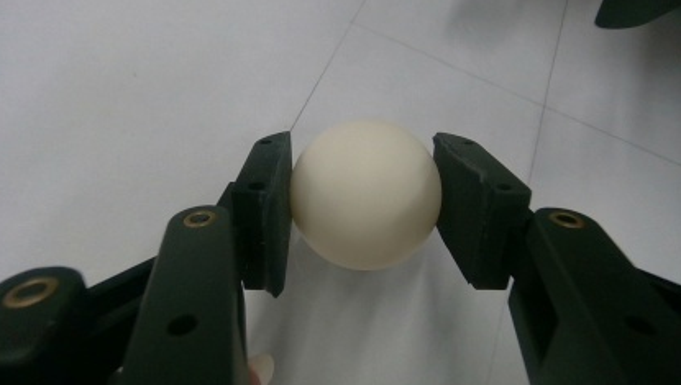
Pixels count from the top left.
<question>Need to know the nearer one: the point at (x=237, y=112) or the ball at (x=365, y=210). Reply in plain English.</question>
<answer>The closer one is the ball at (x=365, y=210).</answer>
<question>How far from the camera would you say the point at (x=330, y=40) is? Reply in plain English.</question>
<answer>About 15.3 centimetres.</answer>
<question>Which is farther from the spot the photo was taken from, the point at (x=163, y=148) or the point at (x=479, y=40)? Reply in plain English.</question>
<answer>The point at (x=479, y=40).</answer>
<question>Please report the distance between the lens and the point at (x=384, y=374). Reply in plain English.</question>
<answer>That's 10.7 centimetres.</answer>
